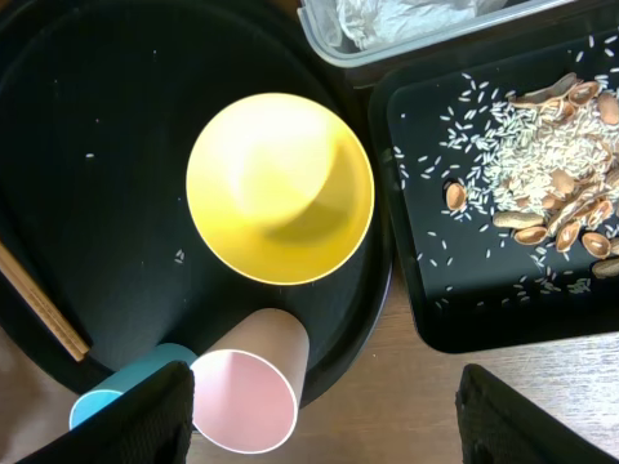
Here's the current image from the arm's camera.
Q1. Depth reading at the round tray at (98, 79)? (in metres) No need to be exact.
A1. 0.31 m.

Q2. How far does the yellow bowl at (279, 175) sit from the gripper fingertips? (in metres) No need to be exact.
A2. 0.22 m.

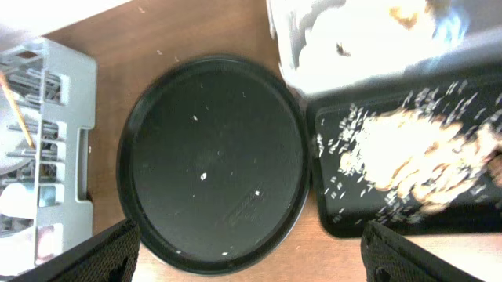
Q3. Depth reading at the black rectangular tray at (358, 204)? (in metres) No need to be exact.
A3. 0.35 m.

